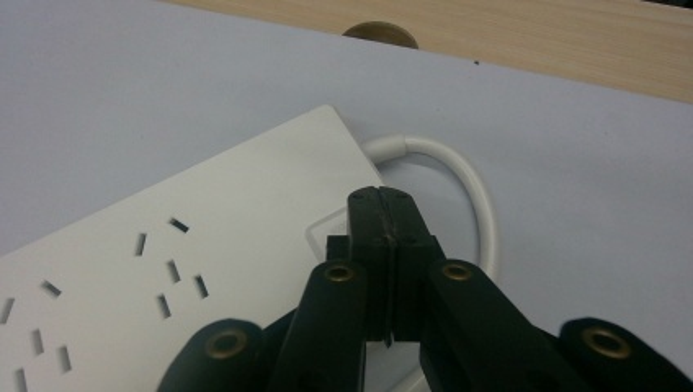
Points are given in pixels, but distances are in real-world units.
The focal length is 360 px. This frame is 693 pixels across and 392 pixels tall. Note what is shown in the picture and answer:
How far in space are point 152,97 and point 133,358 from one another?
0.126m

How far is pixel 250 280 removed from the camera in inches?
4.61

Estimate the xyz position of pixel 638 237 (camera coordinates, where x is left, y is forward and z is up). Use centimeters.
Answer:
(-12.1, 14.5, -1.7)

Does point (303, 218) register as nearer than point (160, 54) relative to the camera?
Yes

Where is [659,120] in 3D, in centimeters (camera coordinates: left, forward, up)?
(-14.8, 16.6, 3.6)

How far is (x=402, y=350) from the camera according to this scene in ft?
0.414

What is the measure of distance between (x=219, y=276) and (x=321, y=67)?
118 millimetres

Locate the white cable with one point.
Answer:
(469, 185)

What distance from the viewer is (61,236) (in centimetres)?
12.4

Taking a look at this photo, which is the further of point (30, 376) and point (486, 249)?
point (486, 249)

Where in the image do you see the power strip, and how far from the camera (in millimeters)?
(164, 270), 119 millimeters

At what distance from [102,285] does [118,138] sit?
82 mm

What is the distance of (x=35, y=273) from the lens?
0.390 ft

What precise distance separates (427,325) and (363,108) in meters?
0.122

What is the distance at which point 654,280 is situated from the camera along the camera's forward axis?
0.138m

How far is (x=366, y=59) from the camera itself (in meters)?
0.185

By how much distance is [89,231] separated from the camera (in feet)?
0.408

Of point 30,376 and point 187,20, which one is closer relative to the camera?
point 30,376

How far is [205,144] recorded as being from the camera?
0.547ft
